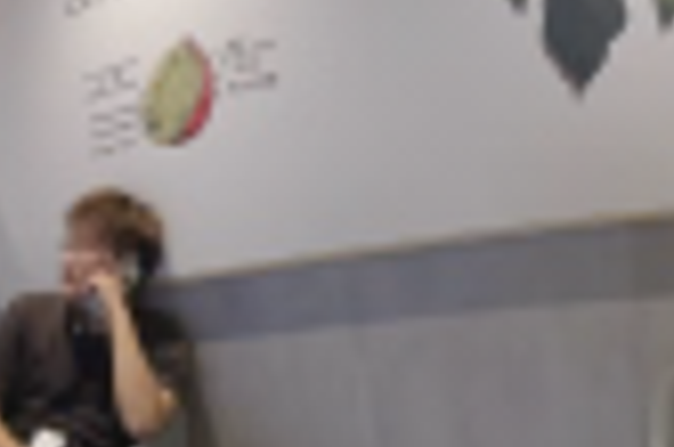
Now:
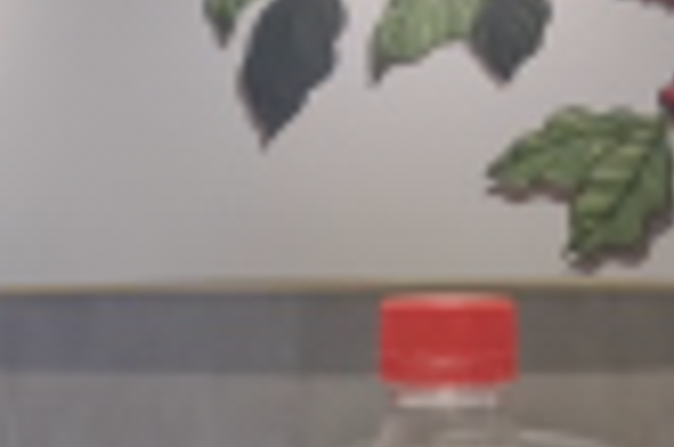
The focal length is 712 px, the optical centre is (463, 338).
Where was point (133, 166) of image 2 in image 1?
[457, 129]
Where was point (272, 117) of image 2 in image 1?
[580, 70]
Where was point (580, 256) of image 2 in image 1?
out of view
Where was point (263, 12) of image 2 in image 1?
out of view
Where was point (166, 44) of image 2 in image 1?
[464, 17]
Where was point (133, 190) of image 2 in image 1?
[461, 150]
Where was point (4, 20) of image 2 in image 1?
[293, 14]
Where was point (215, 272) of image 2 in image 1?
[548, 213]
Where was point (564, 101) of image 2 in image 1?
out of view
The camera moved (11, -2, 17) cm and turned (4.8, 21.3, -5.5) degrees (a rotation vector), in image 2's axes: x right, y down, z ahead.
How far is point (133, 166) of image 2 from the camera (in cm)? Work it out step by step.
In image 1: (457, 129)
Lens distortion: too large to triangulate
Depth by eye ≈ 119.9 cm
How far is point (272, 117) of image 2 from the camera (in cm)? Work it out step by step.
In image 1: (580, 70)
Lens distortion: too large to triangulate
Depth by eye ≈ 122.9 cm
